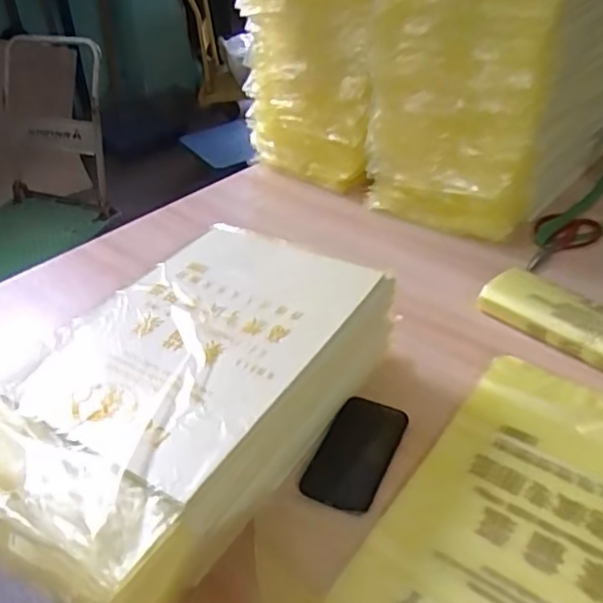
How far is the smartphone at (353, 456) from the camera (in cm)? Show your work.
Edge pixels: (377, 402), (328, 507)
Real size parallel to the image plane ≈ 13.1 cm
Size in the image = √((377 − 328)² + (507 − 402)²) = 116 px
Focal length ≈ 630 px
Distance = focal length × real size / size in the image = 630 × 13.1 / 116 = 71.1 cm
